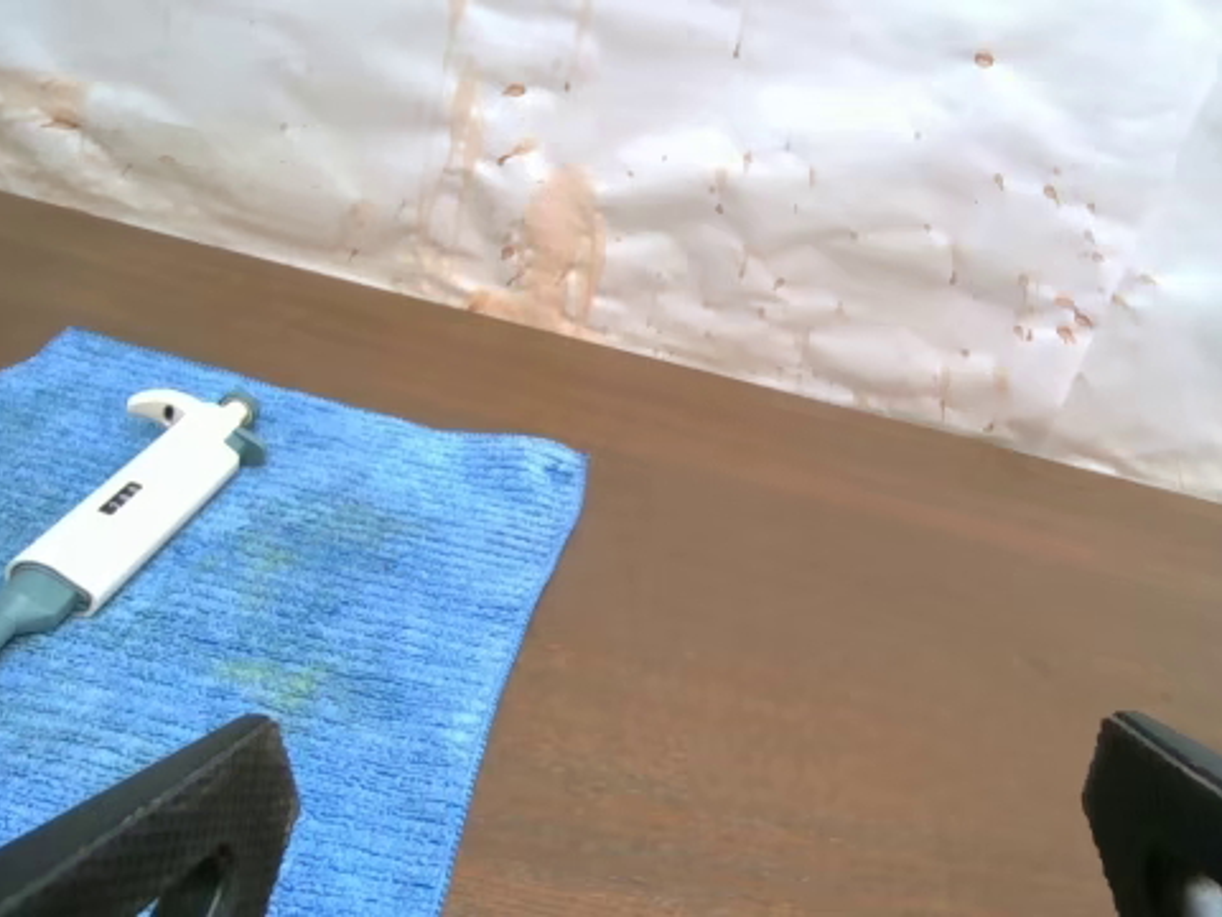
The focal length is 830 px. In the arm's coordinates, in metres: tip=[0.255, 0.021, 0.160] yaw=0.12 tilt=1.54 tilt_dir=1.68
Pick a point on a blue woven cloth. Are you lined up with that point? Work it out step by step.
Blue woven cloth: pixel (327, 610)
Where the gripper would land if lowered vertically: below the picture
Offset right in the picture: about -0.114 m
Offset up in the picture: about 0.186 m
Picture right, in the arm's axes = (cos(yaw), sin(yaw)) = (cos(0.12), sin(0.12)) = (0.993, 0.120)
Picture up, in the arm's axes = (-sin(yaw), cos(yaw)) = (-0.120, 0.993)
Move = offset right * picture right + offset up * picture up = -0.114 * (0.993, 0.120) + 0.186 * (-0.120, 0.993) = (-0.136, 0.171) m
Goal = tip + move = (0.255, 0.021) + (-0.136, 0.171) = (0.119, 0.192) m
Length of the move = sqrt((-0.136)^2 + 0.171^2) = 0.218 m
Lined up (within 0.02 m)? 0.218 >= 0.02, so no
